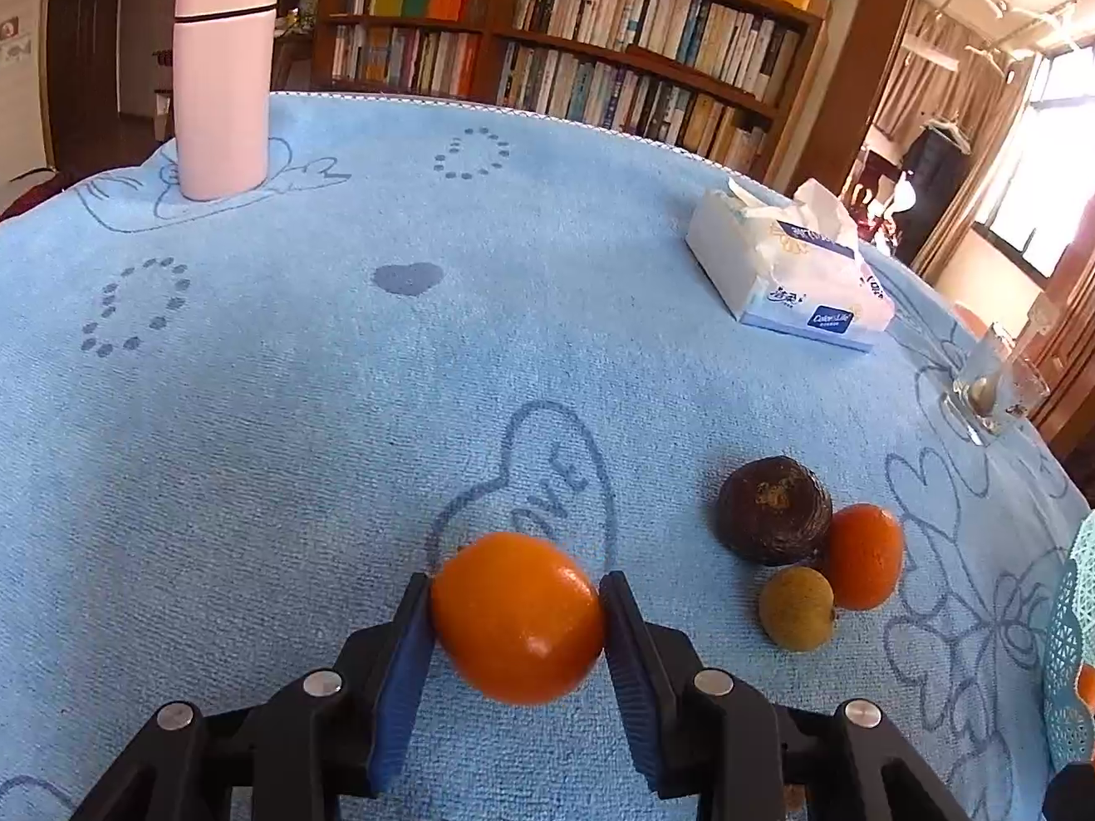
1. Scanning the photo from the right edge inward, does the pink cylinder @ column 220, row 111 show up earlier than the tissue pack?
No.
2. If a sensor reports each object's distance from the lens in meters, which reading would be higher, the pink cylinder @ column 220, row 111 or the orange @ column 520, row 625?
The pink cylinder.
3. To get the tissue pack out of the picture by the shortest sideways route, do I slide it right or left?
Right.
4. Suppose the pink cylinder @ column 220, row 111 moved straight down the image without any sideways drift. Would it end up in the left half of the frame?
Yes.
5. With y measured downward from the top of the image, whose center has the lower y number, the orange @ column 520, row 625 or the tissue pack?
The tissue pack.
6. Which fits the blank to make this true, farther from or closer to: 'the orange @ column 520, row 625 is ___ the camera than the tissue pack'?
Closer to.
